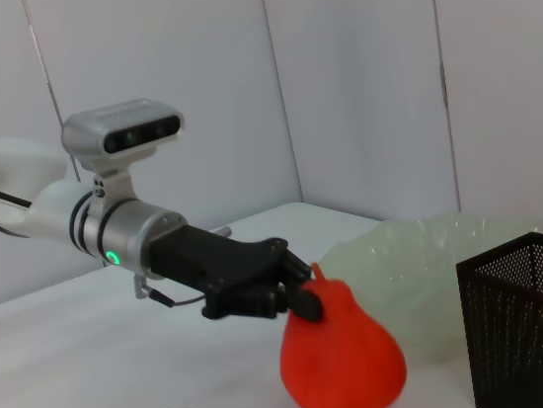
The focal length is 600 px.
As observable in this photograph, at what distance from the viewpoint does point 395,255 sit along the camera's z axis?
0.642 m

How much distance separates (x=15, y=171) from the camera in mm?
503

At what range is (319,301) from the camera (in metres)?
0.387

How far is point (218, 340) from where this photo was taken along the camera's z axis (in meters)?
0.596

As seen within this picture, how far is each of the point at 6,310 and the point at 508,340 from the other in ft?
2.180

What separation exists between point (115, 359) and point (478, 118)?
17.82 inches

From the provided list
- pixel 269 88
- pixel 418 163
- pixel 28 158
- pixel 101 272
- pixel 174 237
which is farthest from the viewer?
pixel 269 88

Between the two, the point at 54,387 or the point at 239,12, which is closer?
the point at 54,387

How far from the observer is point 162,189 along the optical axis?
37.20 inches

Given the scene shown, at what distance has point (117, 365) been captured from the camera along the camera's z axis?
23.15 inches

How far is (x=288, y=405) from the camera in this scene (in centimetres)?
46.8

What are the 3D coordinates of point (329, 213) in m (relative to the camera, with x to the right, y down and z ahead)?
(0.091, 0.016, 0.941)

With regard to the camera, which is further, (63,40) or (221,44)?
(221,44)

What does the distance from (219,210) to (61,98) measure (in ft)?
0.999

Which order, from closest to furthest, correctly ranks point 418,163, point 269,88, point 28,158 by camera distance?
point 28,158
point 418,163
point 269,88

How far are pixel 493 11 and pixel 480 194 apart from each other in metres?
0.196

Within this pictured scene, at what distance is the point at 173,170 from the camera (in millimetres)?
949

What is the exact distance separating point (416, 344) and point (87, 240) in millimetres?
289

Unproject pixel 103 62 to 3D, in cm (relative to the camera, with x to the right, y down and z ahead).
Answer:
(-24.5, -20.5, 87.1)

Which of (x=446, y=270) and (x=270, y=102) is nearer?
(x=446, y=270)

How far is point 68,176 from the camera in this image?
0.874 metres

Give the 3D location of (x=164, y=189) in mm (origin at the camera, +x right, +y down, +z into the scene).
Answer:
(-170, -24, 947)

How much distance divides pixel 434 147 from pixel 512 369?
0.383 metres
